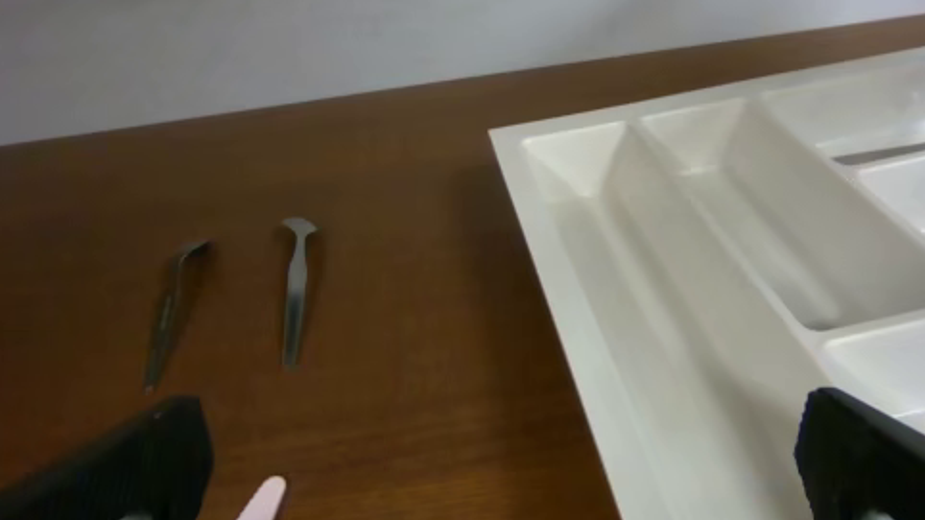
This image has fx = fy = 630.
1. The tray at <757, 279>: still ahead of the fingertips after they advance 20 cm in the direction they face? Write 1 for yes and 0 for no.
0
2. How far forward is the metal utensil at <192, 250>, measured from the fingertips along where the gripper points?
roughly 29 cm
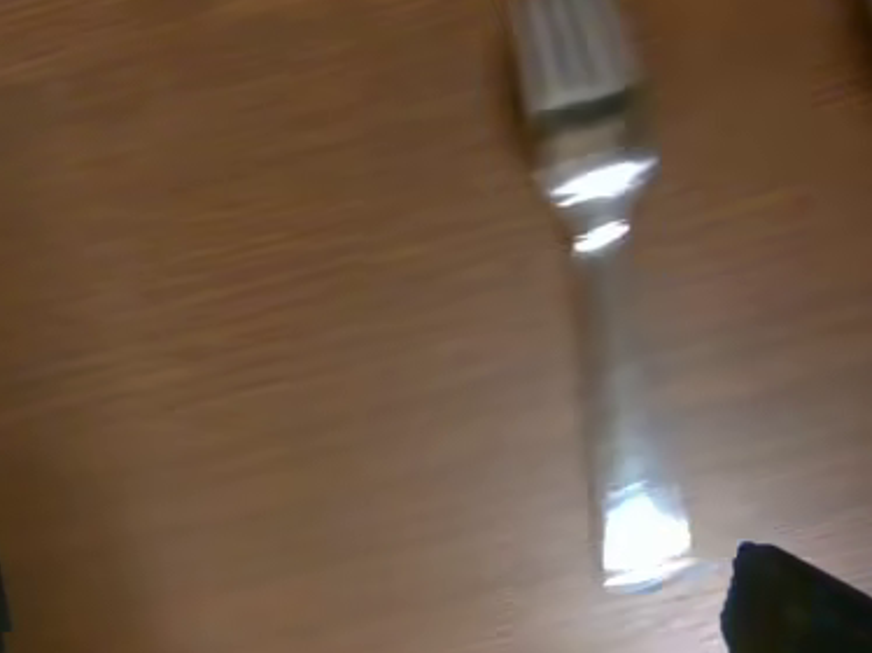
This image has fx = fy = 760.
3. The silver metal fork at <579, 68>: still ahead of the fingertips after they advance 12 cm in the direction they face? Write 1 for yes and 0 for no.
1
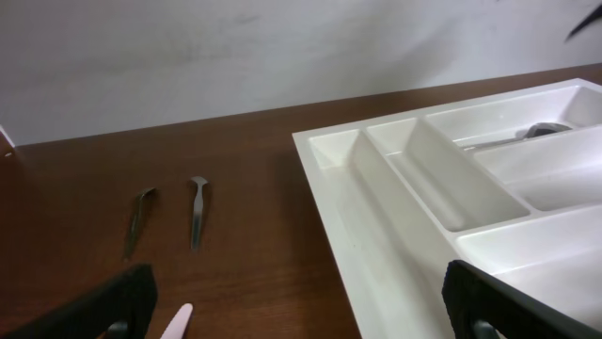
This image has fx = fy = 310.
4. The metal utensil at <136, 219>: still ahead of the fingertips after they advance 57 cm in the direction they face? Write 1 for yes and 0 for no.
0
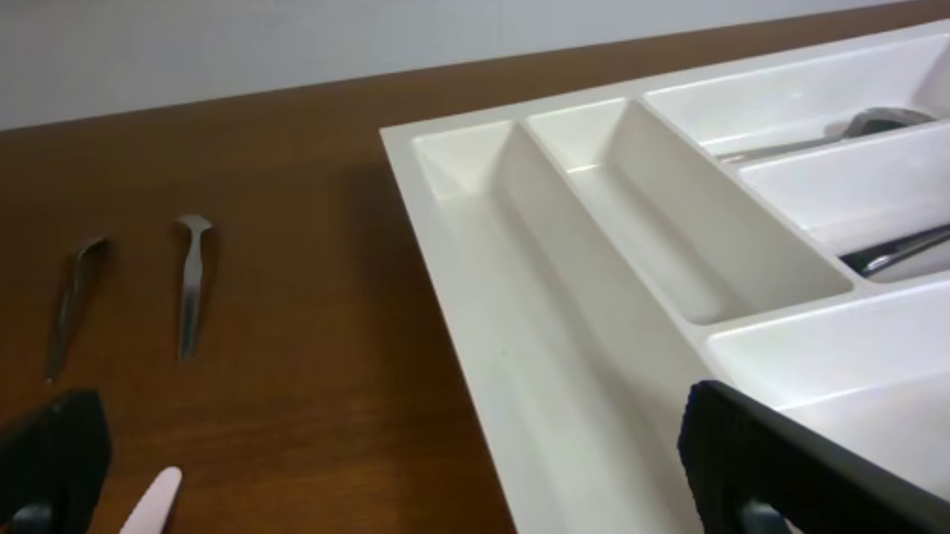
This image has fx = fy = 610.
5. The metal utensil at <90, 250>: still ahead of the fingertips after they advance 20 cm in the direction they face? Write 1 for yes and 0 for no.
1
